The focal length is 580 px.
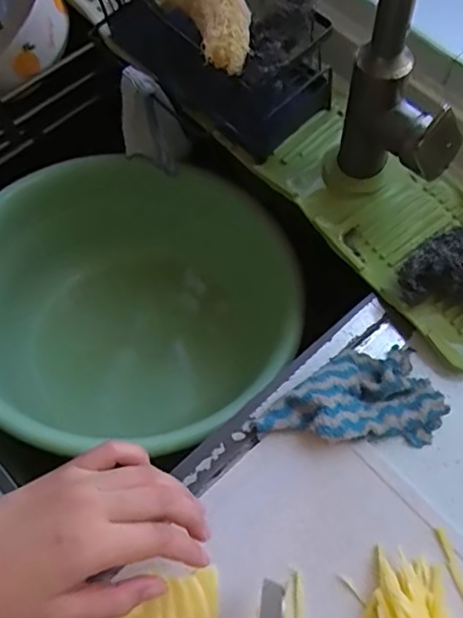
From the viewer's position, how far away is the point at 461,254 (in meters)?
0.433

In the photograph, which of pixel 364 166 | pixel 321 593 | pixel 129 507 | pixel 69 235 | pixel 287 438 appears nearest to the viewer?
pixel 129 507

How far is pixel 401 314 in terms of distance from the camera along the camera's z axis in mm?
468

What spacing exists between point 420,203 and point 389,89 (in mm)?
113

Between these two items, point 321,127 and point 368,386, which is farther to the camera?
point 321,127

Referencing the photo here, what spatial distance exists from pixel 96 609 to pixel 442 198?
405 mm

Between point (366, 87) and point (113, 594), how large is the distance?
1.236 ft

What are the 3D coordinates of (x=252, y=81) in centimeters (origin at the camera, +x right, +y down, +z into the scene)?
(1.7, -17.9, 46.5)

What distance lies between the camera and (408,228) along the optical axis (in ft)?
1.618

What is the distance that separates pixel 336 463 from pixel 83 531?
7.39 inches

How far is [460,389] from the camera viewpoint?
0.445 meters

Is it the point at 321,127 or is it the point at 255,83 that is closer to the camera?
the point at 255,83

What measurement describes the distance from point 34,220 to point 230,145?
228 mm

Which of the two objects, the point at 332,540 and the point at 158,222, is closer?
the point at 332,540

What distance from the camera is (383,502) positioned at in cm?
40.6

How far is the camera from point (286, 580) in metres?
0.389

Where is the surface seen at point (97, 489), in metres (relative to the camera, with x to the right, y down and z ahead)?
(-0.077, 0.104, 0.339)

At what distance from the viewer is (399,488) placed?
413 millimetres

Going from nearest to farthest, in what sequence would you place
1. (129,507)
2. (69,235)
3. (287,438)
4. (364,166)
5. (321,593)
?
(129,507) → (321,593) → (287,438) → (364,166) → (69,235)

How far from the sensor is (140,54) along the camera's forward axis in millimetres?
609

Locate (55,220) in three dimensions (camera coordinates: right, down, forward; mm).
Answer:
(-190, -96, 652)

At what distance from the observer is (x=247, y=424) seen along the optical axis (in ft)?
1.439

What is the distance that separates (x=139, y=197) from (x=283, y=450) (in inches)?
14.48
